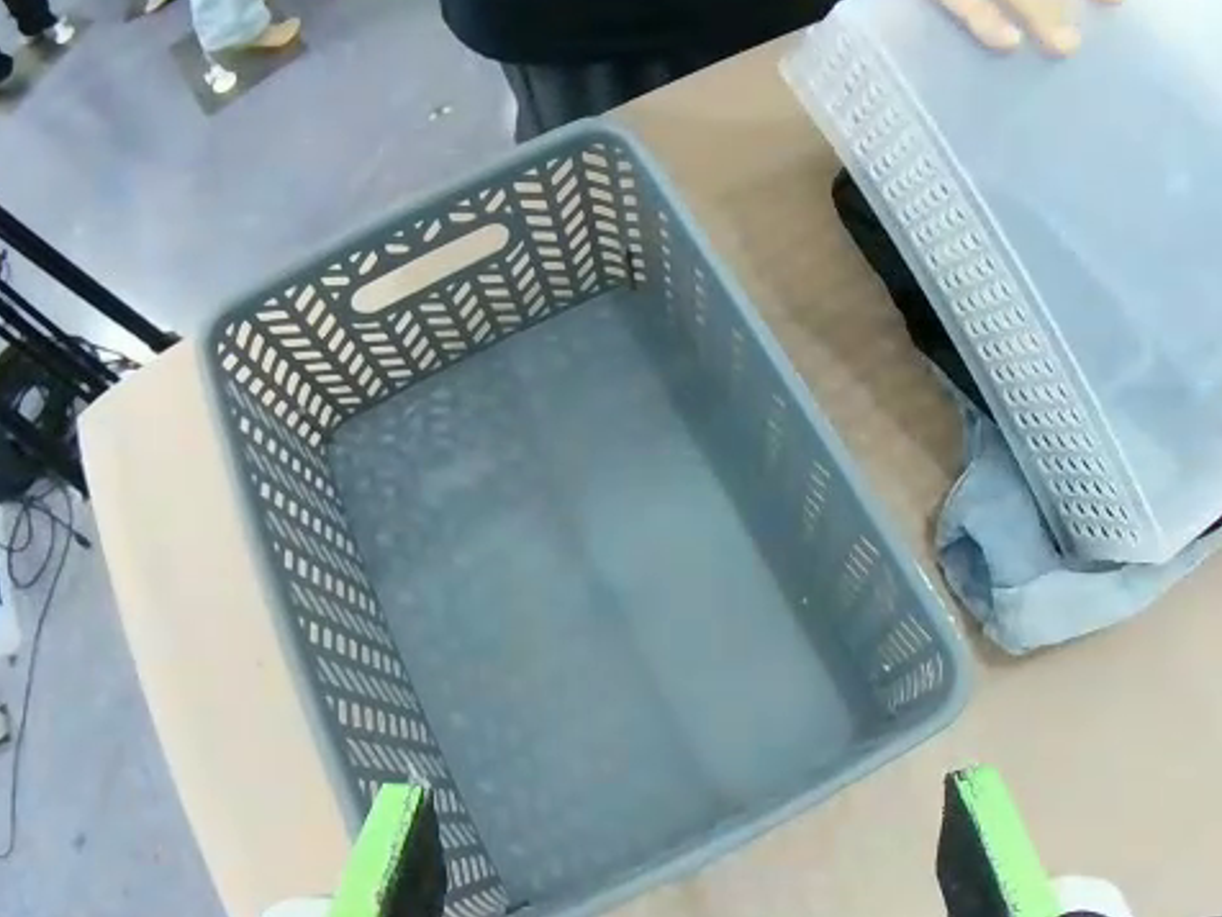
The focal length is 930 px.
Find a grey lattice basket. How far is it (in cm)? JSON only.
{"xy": [594, 584], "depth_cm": 45.5}
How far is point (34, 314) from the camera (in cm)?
104.8
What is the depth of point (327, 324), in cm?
43.2
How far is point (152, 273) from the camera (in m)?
1.690
